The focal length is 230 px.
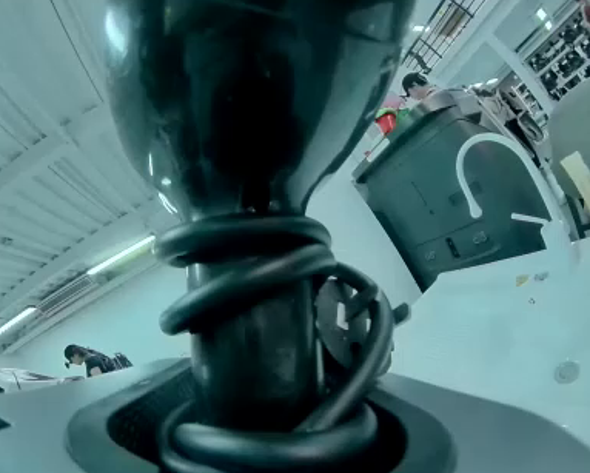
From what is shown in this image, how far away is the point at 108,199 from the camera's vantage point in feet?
7.994

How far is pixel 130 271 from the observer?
3884 mm

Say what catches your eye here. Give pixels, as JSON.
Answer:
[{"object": "hair dryer", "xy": [247, 88]}]

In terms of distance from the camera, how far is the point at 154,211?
10.205ft

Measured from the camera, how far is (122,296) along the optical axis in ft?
12.202

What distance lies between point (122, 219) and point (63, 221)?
88.5 cm

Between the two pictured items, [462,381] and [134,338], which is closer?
[462,381]

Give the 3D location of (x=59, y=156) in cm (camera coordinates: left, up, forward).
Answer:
(198.7, 73.0, 135.8)

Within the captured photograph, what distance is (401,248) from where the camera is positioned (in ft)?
3.580

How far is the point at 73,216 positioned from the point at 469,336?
3.662 meters

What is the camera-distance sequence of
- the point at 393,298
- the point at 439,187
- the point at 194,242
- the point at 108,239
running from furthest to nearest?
the point at 108,239, the point at 393,298, the point at 439,187, the point at 194,242

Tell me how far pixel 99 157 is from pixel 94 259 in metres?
1.992

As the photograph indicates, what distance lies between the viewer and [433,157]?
776 millimetres

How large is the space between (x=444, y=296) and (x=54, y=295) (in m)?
5.347

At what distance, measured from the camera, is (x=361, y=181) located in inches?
43.56

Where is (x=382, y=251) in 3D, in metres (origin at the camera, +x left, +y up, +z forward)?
(-0.395, -0.067, 1.030)

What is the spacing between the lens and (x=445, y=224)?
839mm

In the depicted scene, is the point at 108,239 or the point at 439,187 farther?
the point at 108,239
